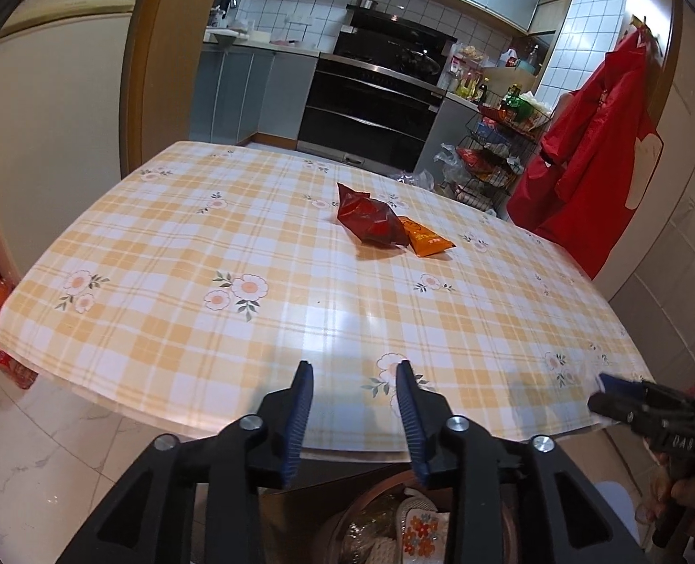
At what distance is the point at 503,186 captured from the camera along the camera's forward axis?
4.696ft

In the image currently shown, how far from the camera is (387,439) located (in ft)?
0.71

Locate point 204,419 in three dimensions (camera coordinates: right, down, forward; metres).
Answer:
(-0.109, 0.103, 0.186)

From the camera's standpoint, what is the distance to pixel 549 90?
3.649ft

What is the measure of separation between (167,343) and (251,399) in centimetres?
9.2

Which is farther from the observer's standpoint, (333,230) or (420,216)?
(420,216)

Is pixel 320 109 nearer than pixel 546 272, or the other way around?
pixel 546 272

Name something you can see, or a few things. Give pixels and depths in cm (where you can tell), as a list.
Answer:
- black built-in oven (373,114): 182.6 cm
- wire rack (492,151)

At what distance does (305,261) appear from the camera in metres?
0.35

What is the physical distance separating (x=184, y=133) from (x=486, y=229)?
3.602ft

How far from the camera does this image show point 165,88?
0.67 metres

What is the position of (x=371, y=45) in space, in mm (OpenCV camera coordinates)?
(179, -1894, 1772)

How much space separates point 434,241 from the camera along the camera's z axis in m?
0.44

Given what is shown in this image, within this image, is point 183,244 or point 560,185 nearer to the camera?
point 183,244

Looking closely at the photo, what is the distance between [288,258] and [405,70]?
2.14 metres

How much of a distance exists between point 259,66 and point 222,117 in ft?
1.63

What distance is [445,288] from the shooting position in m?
0.39

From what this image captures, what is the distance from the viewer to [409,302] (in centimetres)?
35.0
